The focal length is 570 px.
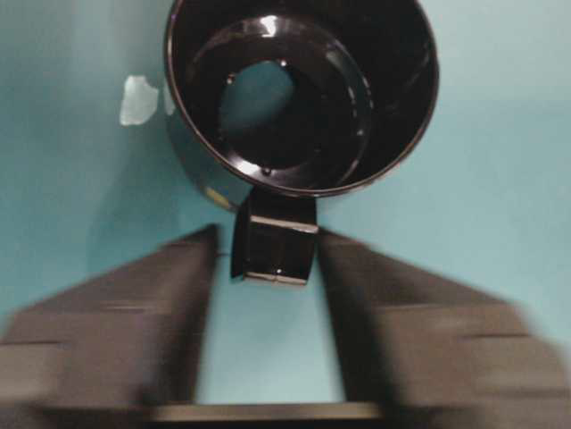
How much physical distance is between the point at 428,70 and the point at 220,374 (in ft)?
0.379

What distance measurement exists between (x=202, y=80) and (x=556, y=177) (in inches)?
5.62

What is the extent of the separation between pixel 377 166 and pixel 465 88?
0.084 metres

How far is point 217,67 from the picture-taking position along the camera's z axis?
19.5 centimetres

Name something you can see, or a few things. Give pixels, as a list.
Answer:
- handle [276, 242]

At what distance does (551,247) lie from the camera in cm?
21.8

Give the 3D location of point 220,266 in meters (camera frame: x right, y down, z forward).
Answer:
(-0.019, 0.019, 0.194)

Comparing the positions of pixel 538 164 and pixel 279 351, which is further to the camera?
pixel 538 164

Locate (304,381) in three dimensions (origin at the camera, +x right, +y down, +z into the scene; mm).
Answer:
(10, 58, 192)

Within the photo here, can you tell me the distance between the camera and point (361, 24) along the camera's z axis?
0.181 metres

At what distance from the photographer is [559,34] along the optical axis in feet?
0.775

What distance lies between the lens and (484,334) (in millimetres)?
82

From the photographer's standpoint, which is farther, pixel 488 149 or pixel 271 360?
pixel 488 149

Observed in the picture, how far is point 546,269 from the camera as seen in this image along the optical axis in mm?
216

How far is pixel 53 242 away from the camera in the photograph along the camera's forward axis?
0.186 metres

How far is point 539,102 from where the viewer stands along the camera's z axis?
228 millimetres

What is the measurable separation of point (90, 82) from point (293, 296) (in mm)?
103
